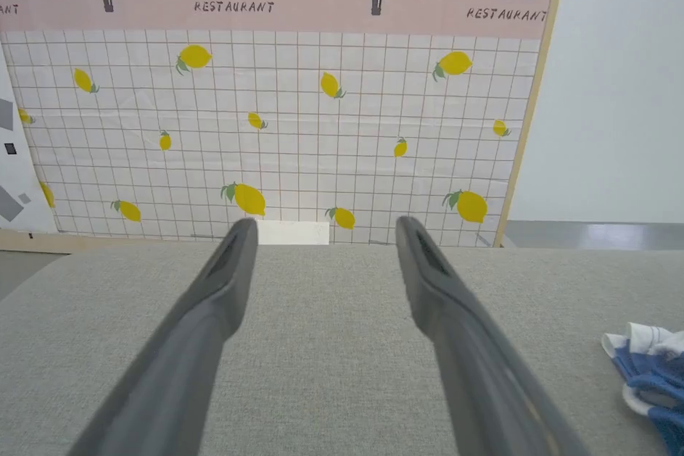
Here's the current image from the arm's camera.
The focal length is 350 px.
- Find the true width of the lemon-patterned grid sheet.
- 45.3 centimetres
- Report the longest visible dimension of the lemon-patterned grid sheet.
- 122.3 centimetres
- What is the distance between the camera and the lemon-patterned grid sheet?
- 86.2 centimetres
